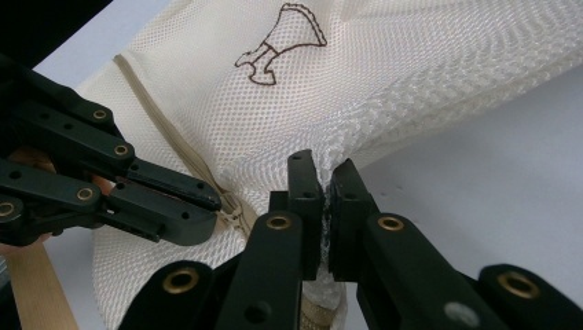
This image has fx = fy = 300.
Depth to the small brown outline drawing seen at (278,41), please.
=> I'd say 0.245 metres.
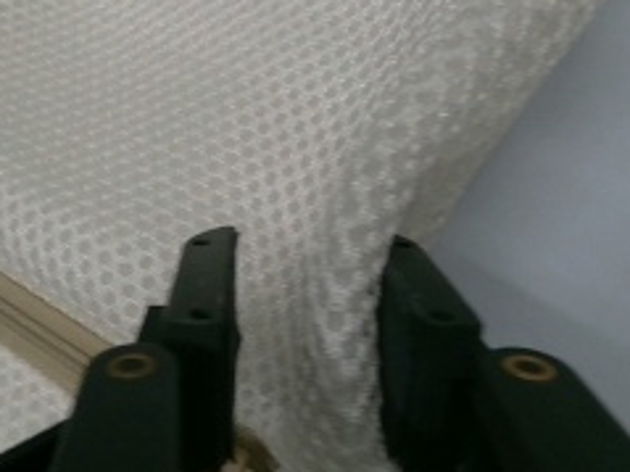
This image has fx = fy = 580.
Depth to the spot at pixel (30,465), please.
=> I'd say 0.060 metres.
